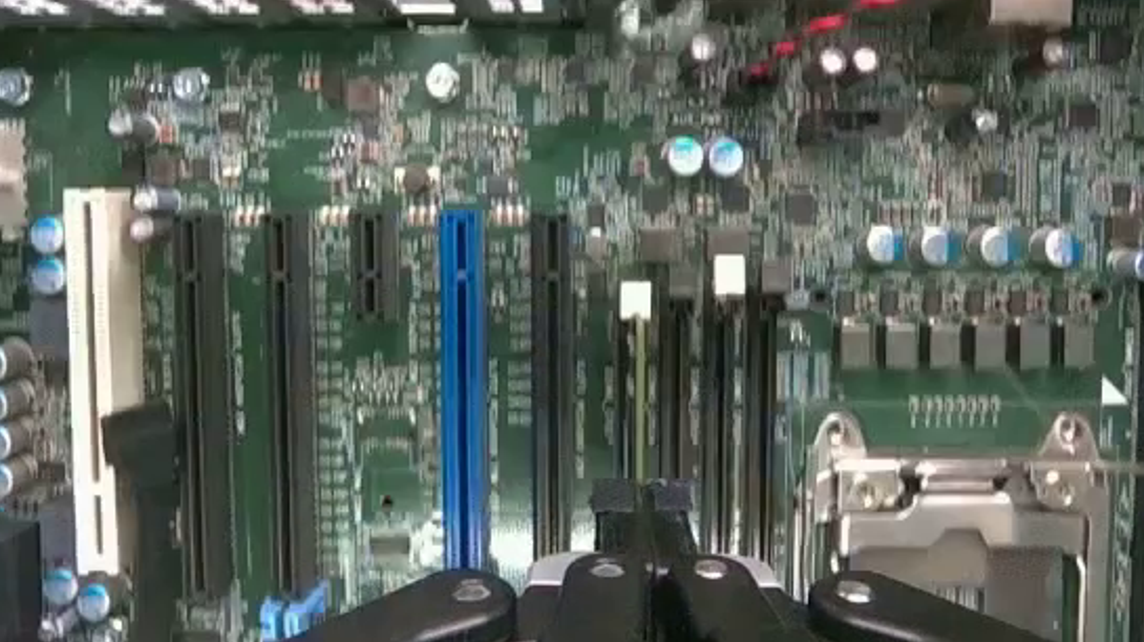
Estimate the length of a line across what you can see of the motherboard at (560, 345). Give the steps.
Real size: about 26.6 cm
Endpoints: (28, 373), (1137, 316)
Size in the image = sqrt((1137 - 28)^2 + (373 - 316)^2) = 1110 px
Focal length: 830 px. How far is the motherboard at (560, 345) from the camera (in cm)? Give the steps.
Distance = focal length * real size / size in the image = 830 * 26.6 / 1110 = 19.9 cm
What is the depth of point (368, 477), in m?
0.198
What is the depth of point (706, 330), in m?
0.193
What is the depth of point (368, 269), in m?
0.188
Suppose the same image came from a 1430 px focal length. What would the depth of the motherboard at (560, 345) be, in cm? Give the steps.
Distance = focal length * real size / size in the image = 1430 * 26.6 / 1110 = 34.3 cm
